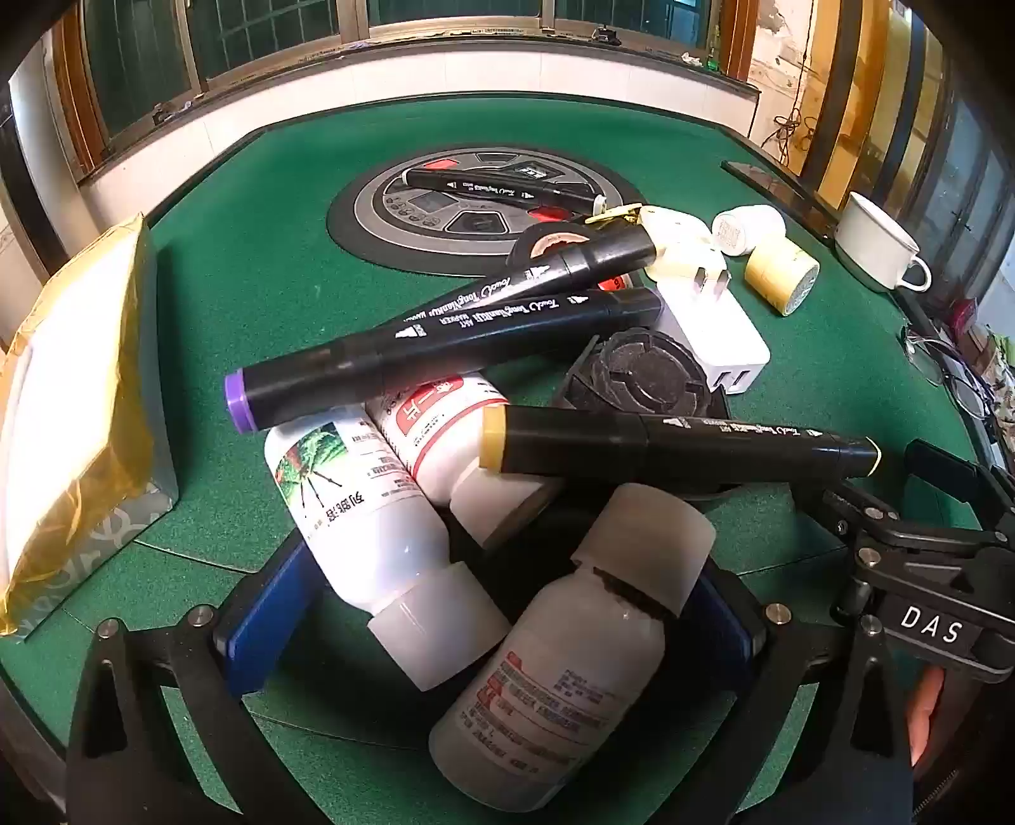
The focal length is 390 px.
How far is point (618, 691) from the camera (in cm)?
6.0
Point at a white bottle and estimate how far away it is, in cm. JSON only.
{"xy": [368, 525], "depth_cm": 8.4}
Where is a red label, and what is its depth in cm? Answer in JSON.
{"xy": [428, 393], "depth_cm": 10.4}
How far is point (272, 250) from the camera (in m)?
0.21
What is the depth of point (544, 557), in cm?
11.0
